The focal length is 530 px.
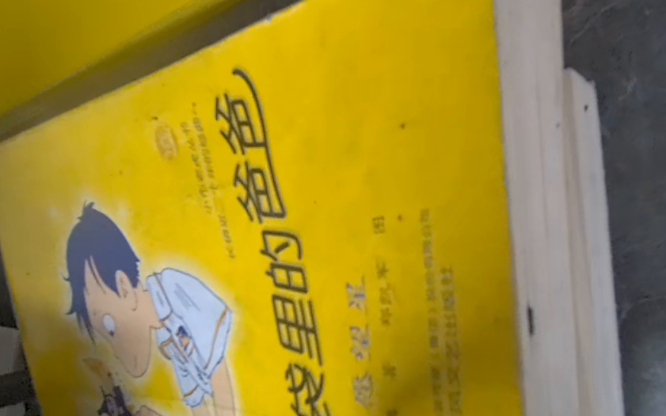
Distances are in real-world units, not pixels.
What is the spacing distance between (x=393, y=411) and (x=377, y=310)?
1.7cm

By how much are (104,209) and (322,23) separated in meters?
0.10

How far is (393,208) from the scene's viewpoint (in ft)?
0.27

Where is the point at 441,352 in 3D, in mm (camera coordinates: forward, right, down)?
(80, 17, 21)

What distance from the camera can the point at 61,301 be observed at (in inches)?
7.62

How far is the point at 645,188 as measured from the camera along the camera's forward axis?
4.77 inches

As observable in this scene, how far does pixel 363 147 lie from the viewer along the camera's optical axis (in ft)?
0.28

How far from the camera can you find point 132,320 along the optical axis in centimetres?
16.2

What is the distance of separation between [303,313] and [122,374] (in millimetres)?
91

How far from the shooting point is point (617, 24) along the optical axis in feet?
0.40

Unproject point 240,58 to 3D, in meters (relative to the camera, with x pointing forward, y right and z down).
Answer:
(0.108, -0.016, -0.026)

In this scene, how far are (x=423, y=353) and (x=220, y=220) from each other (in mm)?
58

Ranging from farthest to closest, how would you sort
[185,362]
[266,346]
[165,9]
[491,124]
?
1. [165,9]
2. [185,362]
3. [266,346]
4. [491,124]

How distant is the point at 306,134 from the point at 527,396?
55 millimetres

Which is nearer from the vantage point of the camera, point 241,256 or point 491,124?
point 491,124

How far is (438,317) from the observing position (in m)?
0.08

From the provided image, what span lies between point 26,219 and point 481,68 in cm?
17.9

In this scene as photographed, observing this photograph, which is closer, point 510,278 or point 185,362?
point 510,278

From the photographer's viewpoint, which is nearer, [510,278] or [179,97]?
[510,278]

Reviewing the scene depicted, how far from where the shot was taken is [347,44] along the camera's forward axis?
0.283ft

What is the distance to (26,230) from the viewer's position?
0.20 metres

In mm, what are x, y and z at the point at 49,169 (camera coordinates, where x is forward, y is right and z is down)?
(183, -82, -10)

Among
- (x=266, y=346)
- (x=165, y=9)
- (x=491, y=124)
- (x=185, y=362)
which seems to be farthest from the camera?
(x=165, y=9)
